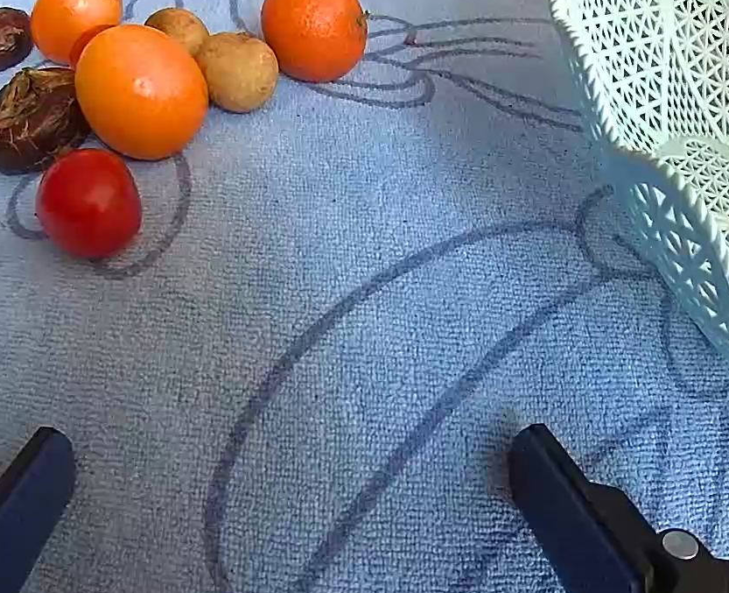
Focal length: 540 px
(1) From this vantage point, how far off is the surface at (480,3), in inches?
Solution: 8.7 in
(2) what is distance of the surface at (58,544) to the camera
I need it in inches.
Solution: 3.6 in
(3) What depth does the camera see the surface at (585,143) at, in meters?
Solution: 0.175 m
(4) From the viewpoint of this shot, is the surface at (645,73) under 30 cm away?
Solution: yes
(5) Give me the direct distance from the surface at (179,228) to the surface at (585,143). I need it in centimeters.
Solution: 13.9 cm
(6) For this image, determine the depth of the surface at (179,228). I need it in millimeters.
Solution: 138 mm
